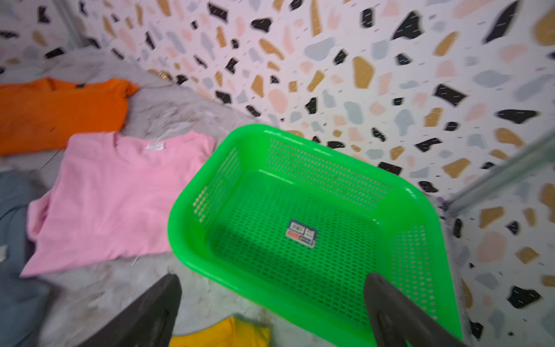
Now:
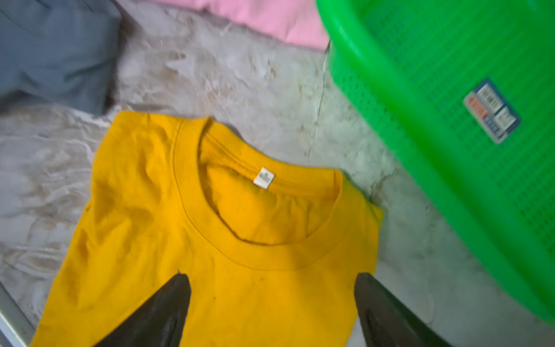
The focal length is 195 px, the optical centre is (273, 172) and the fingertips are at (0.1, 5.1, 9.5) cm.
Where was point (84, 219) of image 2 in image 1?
out of view
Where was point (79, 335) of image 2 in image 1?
out of view
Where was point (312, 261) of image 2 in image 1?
out of view
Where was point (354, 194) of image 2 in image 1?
[245, 328]
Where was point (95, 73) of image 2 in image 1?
out of view
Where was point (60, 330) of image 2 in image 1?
out of view
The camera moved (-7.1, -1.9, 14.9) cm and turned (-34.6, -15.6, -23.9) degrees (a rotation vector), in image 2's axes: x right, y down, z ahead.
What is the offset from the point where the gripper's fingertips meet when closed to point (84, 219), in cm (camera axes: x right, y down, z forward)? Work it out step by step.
Match in image 1: out of view, so can't triangulate
Depth by eye: about 17.3 cm
Right of the camera: about -16.9 cm
Down from the camera: about 3.9 cm
Offset = (right, down, depth) - fingertips = (-16.9, 3.9, 17.3) - (0.1, 5.1, 9.5) = (-17.0, -1.2, 7.8) cm
Between the fingers? no
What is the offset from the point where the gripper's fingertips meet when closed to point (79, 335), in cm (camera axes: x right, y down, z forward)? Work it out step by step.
Match in image 1: out of view, so can't triangulate
Depth by eye: about 17.5 cm
Right of the camera: about -17.5 cm
Down from the camera: about 13.7 cm
Offset = (right, down, depth) - fingertips = (-17.5, 13.7, 17.5) - (0.1, 5.1, 9.5) = (-17.6, 8.6, 8.0) cm
Between the fingers? no
